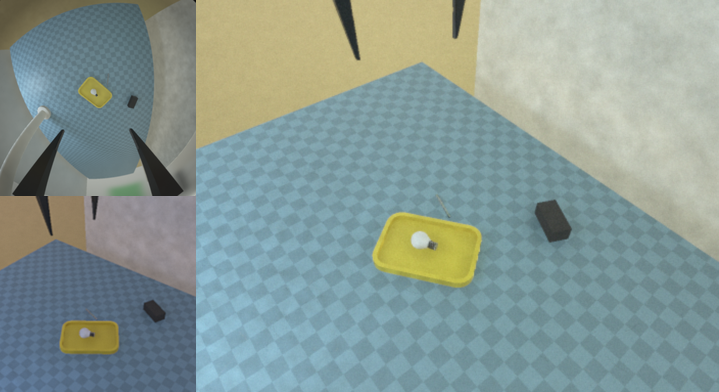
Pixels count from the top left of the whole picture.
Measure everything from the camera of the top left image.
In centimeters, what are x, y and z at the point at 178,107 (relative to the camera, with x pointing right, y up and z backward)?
(52.5, -6.1, -38.3)

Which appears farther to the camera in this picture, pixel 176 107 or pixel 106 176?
pixel 106 176

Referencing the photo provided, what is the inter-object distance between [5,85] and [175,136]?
1183 millimetres

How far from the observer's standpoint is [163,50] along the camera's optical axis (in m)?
0.412

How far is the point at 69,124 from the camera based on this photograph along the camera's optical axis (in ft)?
1.595

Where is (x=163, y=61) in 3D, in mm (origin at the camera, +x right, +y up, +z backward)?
(464, 257, -442)

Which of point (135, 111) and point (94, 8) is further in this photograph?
point (135, 111)

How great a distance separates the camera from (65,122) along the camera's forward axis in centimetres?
47.8

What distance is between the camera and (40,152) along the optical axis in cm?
46.2

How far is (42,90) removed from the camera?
1.299ft

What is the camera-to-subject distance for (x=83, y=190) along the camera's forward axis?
757 millimetres

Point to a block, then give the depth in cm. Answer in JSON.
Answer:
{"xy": [132, 102], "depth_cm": 40.4}

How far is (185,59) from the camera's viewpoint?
0.252 m

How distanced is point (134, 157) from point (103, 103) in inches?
29.73

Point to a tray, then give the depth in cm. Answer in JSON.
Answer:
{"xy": [99, 89], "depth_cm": 40.0}

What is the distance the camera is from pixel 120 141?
559 millimetres

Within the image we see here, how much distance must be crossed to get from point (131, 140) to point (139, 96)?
0.358 metres

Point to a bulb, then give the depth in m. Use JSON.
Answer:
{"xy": [93, 92], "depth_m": 0.377}

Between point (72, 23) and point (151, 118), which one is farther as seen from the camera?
point (151, 118)

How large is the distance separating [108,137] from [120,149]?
209 mm
